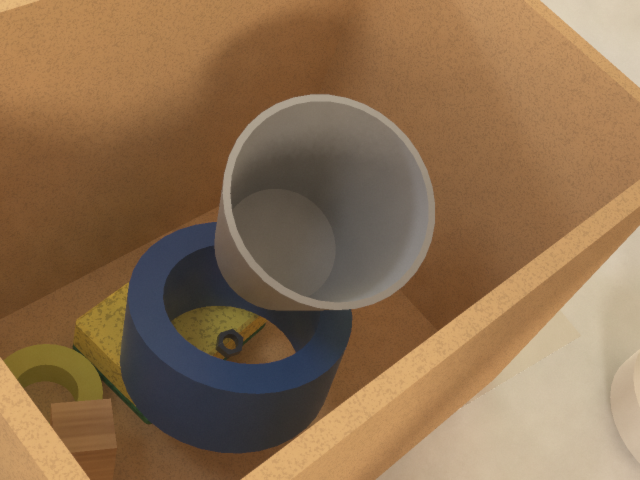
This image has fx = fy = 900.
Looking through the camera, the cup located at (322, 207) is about 44.9 centimeters away.
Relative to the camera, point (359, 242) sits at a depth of 42.8 centimeters.
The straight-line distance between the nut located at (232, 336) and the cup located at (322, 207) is 8.8 centimeters.
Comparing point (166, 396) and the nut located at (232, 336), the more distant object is the nut located at (232, 336).
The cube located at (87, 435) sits 41.3 centimeters from the camera.
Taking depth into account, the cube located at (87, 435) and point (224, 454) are 9.0 centimeters apart.
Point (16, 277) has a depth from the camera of 46.5 centimeters.
